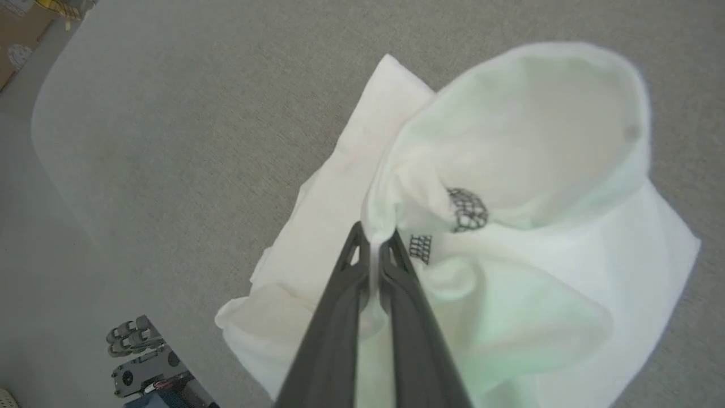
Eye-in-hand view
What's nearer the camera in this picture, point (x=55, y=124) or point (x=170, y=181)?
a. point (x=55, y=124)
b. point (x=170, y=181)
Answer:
b. point (x=170, y=181)
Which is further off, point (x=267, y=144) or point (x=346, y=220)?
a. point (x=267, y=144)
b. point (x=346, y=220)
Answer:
a. point (x=267, y=144)
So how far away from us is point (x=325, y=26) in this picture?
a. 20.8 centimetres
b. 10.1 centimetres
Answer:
a. 20.8 centimetres
